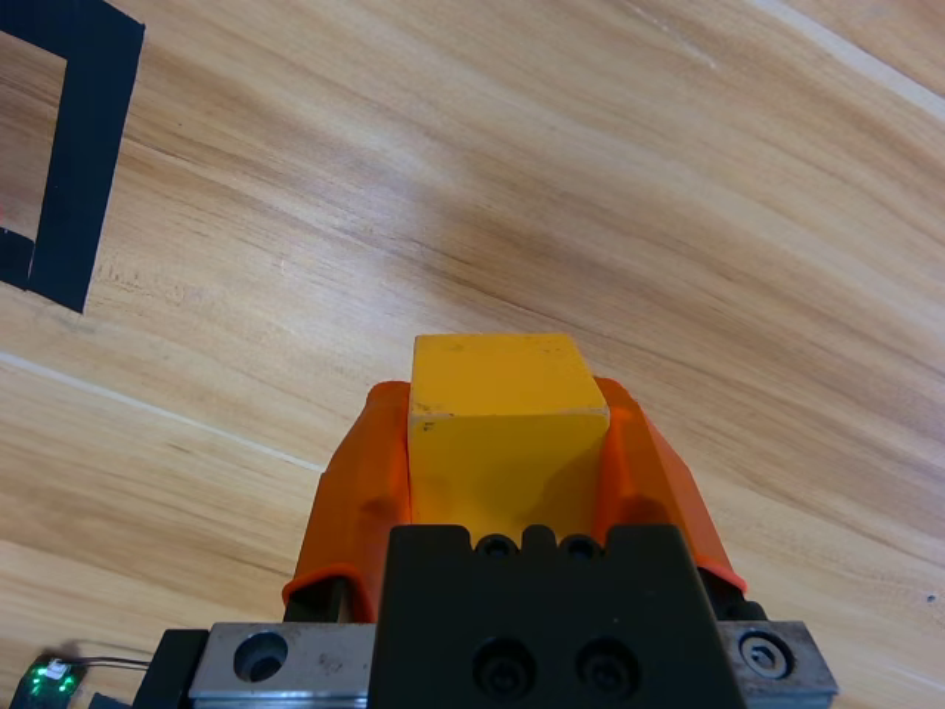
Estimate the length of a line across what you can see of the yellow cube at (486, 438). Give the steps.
Physical size ≈ 4.0 cm
Edges: (409, 439), (602, 437)
Size in the image = √((602 - 409)² + (439 - 437)²) = 193 px
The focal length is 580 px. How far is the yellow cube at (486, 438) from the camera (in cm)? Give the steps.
Depth = focal length · physical size / size in the image = 580 · 4.0 / 193 = 12.0 cm
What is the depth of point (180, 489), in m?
0.244
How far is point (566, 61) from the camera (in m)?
0.184
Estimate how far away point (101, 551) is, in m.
0.256
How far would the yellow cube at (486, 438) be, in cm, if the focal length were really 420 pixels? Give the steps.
Depth = focal length · physical size / size in the image = 420 · 4.0 / 193 = 8.7 cm
